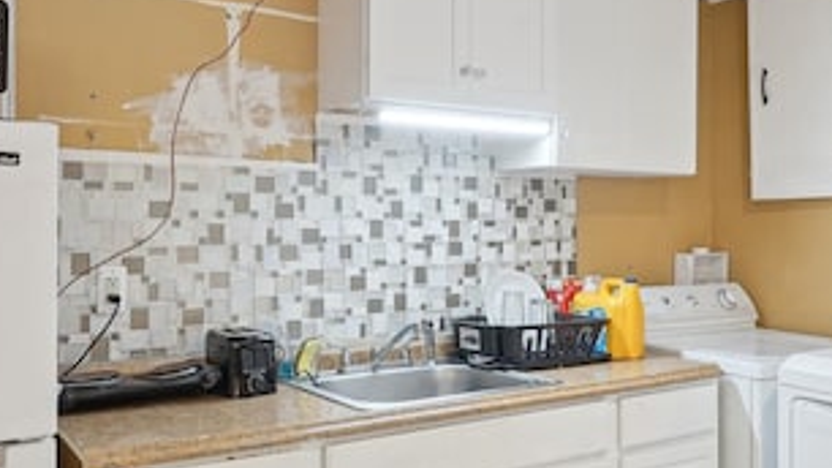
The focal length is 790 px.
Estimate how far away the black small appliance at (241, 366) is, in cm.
206.6
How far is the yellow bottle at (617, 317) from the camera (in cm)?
268.6
